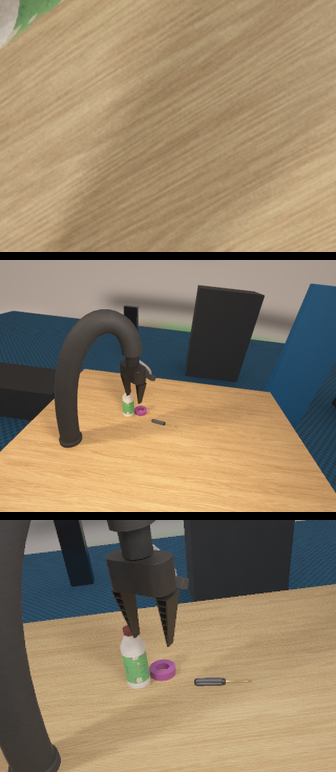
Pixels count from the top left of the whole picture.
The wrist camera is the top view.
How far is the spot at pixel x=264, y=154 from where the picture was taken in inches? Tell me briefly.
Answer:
The spot at pixel x=264, y=154 lies at roughly 10.9 in from the camera.
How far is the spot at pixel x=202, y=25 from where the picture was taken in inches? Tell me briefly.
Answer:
The spot at pixel x=202, y=25 lies at roughly 9.6 in from the camera.
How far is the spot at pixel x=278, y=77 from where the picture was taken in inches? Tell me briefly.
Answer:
The spot at pixel x=278, y=77 lies at roughly 9.9 in from the camera.
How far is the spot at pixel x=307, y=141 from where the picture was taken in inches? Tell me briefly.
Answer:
The spot at pixel x=307, y=141 lies at roughly 10.6 in from the camera.
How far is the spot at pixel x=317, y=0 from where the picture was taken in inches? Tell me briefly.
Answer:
The spot at pixel x=317, y=0 lies at roughly 9.0 in from the camera.
